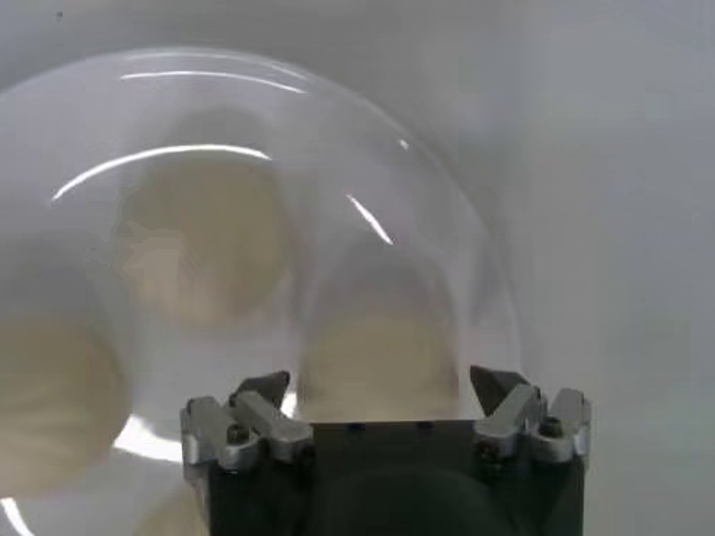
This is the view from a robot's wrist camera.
Work out how far the point at column 690, row 331 is from the camera's viewpoint. 27.6 centimeters
Depth estimate for the point at column 332, row 226, please. 25.5 centimeters
Camera distance of the point at column 449, row 242? 25.1 centimeters
Where along the depth axis is the point at column 175, row 366, counting from the camera? 24.3 centimeters
Where along the depth axis is the point at column 562, row 277, counting from the camera? 27.0 centimeters
Could you estimate how far the point at column 315, row 108 is from the camera? 24.6 centimeters
